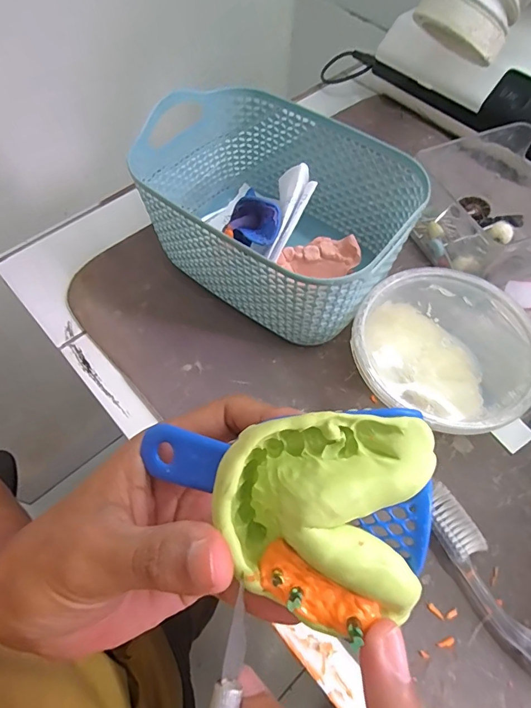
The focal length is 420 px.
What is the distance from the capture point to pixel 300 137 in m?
0.291

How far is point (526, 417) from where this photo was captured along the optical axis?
0.260m

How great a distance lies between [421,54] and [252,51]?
1.089 feet

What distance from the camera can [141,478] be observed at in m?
0.166

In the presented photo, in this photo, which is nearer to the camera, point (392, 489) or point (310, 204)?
point (392, 489)

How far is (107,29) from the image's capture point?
0.420 meters

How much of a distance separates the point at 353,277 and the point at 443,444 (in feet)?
0.392

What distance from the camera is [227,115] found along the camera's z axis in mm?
297

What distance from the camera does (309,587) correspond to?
123 millimetres

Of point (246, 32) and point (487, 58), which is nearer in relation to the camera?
point (487, 58)

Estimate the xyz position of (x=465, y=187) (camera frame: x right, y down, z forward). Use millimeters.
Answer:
(163, -136, 340)

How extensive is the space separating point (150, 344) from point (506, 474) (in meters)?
0.235

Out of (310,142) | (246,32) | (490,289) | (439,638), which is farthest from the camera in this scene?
(246,32)

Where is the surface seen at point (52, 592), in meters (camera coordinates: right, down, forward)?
(-0.071, 0.080, 0.139)

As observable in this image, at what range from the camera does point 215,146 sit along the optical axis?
0.308 m

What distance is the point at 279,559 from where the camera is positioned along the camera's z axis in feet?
0.413

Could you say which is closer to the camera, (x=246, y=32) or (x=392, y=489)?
(x=392, y=489)

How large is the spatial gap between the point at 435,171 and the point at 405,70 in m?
0.141

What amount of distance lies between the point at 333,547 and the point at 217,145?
0.289 metres

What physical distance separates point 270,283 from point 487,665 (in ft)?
0.707

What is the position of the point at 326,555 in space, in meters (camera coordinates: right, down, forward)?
(0.017, 0.055, 0.115)

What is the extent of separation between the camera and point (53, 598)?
0.456ft

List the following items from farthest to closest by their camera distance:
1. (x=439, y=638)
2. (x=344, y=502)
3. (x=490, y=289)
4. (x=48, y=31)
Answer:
(x=48, y=31) → (x=490, y=289) → (x=439, y=638) → (x=344, y=502)
